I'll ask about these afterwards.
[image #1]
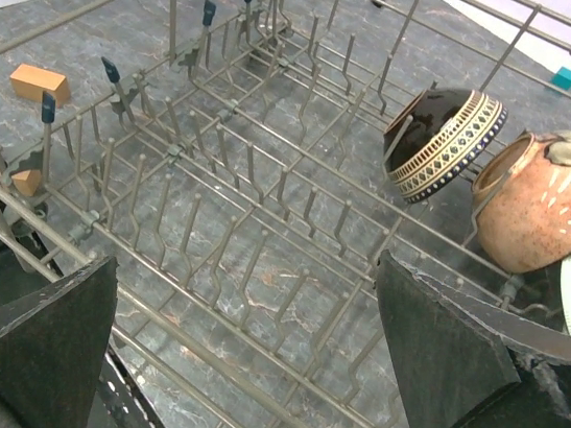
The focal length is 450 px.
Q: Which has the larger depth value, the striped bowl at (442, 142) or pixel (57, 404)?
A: the striped bowl at (442, 142)
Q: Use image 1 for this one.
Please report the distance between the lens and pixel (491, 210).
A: about 37.2 cm
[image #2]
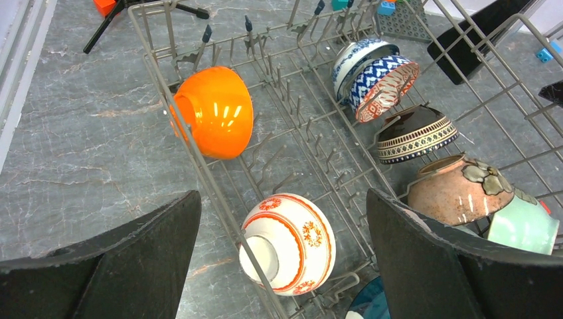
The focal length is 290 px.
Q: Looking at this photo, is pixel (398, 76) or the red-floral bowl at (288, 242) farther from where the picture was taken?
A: pixel (398, 76)
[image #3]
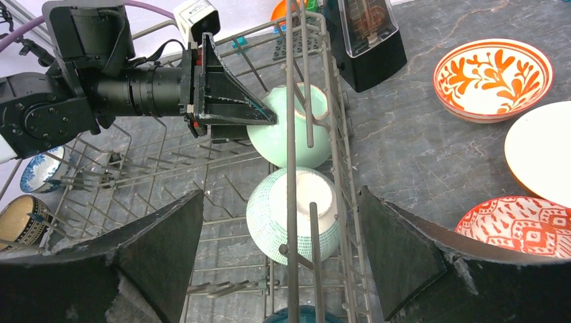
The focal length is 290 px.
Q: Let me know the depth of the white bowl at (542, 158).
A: about 28.1 cm
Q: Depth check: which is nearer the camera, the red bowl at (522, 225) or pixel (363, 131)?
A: the red bowl at (522, 225)
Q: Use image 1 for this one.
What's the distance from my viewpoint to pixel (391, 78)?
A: about 60.0 cm
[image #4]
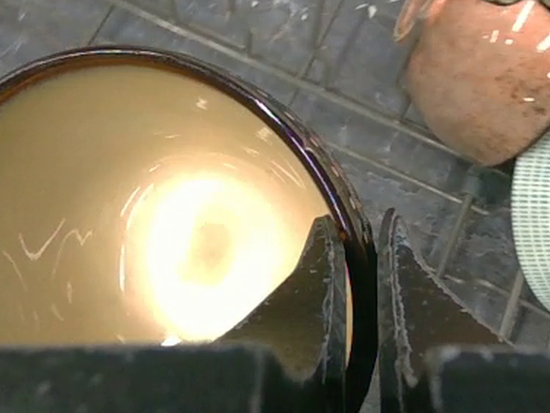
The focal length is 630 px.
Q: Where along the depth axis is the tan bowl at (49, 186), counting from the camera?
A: about 16.8 cm
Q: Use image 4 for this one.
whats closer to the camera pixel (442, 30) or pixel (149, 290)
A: pixel (149, 290)
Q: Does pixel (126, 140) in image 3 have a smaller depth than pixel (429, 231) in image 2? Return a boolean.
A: false
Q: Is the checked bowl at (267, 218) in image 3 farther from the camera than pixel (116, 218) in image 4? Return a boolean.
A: true
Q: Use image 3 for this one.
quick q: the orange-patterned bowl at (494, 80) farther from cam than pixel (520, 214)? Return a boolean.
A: true
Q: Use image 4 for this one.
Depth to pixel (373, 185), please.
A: about 36.1 cm
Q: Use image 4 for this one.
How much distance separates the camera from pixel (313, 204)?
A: about 15.3 cm
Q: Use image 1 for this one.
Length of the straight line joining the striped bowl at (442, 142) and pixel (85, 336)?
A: about 31.4 cm
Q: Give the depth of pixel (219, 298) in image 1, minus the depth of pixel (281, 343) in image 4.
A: 29.5 cm
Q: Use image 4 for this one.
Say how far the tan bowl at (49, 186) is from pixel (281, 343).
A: about 10.7 cm
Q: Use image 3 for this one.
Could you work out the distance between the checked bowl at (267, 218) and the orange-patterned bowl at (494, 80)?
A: about 33.5 cm
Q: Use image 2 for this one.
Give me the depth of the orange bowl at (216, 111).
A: about 31.1 cm
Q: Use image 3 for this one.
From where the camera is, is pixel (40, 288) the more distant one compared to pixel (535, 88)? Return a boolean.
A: false
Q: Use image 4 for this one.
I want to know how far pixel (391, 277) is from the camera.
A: about 10.3 cm
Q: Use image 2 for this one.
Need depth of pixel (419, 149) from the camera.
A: about 36.9 cm
